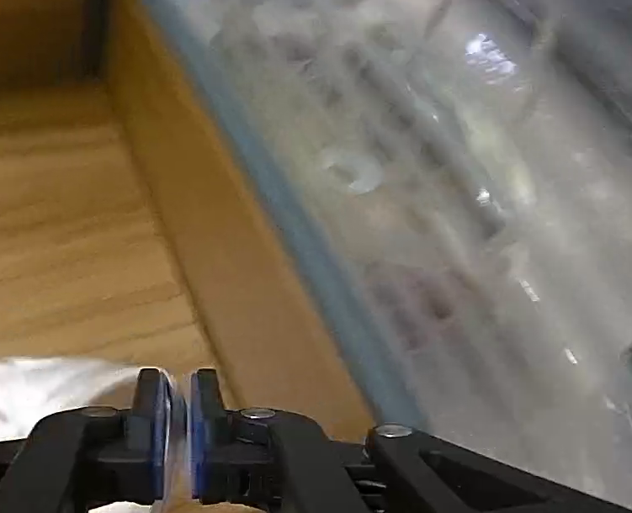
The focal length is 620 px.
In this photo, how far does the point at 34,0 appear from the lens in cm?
37.4

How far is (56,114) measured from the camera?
16.21 inches

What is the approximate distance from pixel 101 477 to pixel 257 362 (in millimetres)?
215

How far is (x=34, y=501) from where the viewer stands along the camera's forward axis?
5.7 centimetres

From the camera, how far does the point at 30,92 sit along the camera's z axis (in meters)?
0.42

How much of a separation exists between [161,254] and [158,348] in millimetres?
65

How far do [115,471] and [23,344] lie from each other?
9.96 inches

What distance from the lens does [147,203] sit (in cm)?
38.6

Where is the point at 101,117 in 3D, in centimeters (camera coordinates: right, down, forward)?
(-15.3, -10.1, 42.4)

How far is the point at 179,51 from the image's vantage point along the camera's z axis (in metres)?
0.31

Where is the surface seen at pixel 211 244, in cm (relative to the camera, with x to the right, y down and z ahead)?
(-5.2, -0.6, 31.2)

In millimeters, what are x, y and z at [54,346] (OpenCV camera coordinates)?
(-134, 49, 303)

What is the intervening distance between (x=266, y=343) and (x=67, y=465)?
8.45 inches

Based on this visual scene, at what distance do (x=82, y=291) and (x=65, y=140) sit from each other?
0.13 metres

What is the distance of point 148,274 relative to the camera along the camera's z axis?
352 millimetres

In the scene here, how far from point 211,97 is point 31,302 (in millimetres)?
148

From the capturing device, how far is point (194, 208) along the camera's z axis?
32.2cm

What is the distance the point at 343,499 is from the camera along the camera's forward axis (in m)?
0.07
